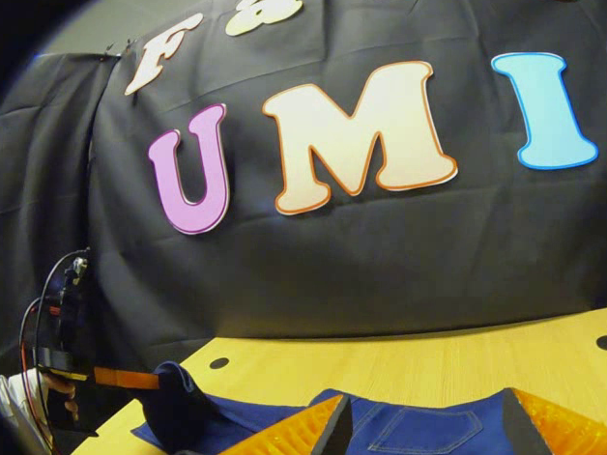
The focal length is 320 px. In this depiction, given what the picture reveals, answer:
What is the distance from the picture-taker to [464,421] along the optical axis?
0.884 ft

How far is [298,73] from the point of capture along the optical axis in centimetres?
62.0

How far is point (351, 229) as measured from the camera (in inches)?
23.90

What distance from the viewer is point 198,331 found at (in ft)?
2.890

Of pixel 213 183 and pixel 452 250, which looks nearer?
pixel 452 250

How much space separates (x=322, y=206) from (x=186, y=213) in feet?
1.195

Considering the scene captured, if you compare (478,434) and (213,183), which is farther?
(213,183)

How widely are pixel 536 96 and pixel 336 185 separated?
1.473 feet

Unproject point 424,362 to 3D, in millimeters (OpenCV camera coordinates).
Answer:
(213, 289, 493)

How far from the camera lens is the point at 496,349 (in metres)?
0.442

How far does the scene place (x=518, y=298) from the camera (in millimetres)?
489

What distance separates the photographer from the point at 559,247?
0.432 metres

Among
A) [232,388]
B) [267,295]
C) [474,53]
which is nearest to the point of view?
[474,53]

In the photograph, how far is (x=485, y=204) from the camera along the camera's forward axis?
1.608 feet

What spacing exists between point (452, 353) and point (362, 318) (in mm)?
223

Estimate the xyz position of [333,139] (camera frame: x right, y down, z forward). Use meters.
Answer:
(0.050, -0.199, 0.600)

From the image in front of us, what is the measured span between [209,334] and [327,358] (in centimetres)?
42.4

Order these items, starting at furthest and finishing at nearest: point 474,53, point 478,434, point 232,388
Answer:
point 232,388, point 474,53, point 478,434

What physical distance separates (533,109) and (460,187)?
23.7 cm

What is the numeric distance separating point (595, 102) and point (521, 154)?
0.227 metres

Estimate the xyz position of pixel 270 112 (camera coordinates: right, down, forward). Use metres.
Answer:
(-0.094, -0.284, 0.645)

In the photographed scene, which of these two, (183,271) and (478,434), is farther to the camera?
(183,271)

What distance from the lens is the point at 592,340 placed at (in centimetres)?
32.4
